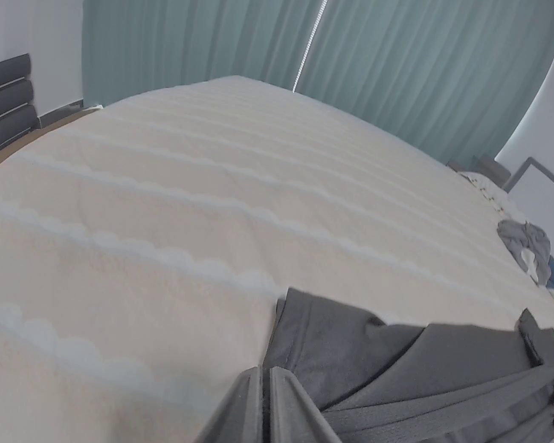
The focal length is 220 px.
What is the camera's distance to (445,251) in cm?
29.3

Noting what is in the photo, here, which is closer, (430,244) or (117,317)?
(117,317)

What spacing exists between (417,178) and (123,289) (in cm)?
66.7

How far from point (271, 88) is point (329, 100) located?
54.6cm

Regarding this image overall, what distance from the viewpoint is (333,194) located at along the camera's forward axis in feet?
0.950

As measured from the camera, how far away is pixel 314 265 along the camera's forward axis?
17.9 cm

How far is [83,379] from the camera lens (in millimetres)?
65

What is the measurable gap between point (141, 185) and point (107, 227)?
6.4 cm

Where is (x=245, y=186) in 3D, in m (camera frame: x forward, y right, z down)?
(0.240, -0.033, -0.038)

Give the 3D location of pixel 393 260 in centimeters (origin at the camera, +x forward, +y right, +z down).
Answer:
(22.4, 12.7, 3.9)

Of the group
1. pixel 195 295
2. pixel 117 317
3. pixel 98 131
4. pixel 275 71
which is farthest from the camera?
pixel 275 71

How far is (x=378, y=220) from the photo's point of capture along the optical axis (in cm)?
28.2

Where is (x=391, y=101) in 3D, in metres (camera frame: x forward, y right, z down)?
(1.304, 0.742, -0.803)

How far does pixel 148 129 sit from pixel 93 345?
12.18 inches

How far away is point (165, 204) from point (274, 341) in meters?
0.144

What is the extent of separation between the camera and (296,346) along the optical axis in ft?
0.370

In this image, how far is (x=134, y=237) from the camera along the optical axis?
0.143 meters

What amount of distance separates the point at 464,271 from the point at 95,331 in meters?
0.428

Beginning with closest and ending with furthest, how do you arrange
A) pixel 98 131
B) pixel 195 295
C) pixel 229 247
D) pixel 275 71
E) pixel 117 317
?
pixel 117 317 < pixel 195 295 < pixel 229 247 < pixel 98 131 < pixel 275 71

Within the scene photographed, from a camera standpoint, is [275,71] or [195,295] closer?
[195,295]

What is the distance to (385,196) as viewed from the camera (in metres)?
0.355

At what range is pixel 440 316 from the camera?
0.603 feet

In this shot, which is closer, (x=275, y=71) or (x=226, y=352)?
(x=226, y=352)
